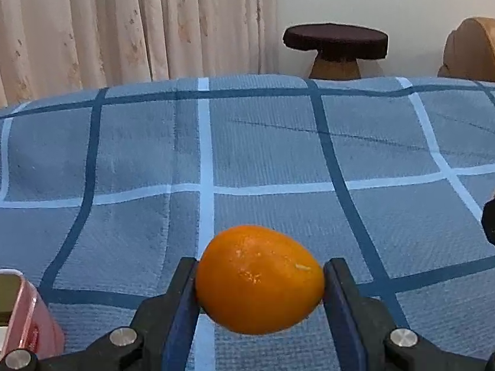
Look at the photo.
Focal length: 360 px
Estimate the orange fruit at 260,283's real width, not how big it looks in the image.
I'd say 0.036 m.

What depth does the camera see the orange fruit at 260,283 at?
Looks like 0.098 m.

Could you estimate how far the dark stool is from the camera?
I'd estimate 1.857 m.

